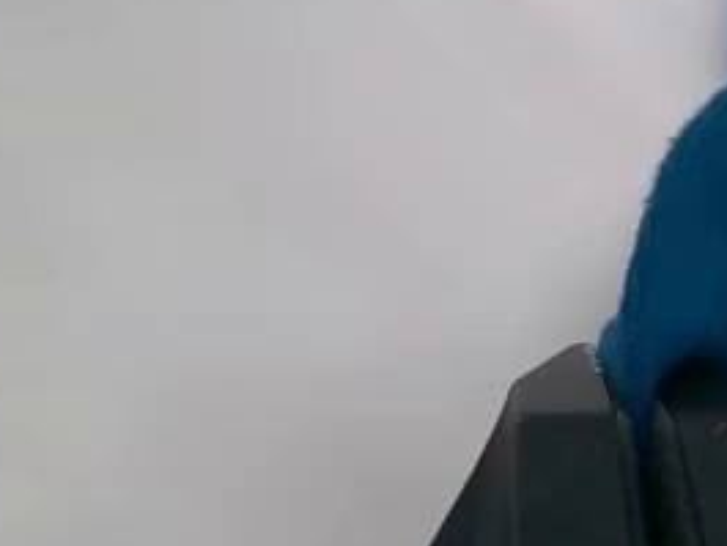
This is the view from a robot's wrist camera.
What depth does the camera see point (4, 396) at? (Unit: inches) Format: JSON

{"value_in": 4.8}

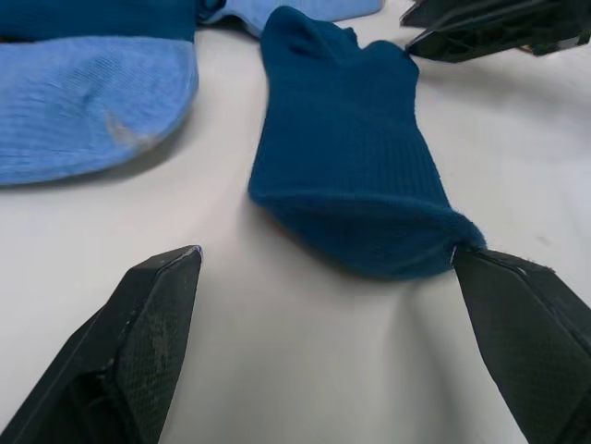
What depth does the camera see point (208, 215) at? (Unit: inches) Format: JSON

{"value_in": 4.7}

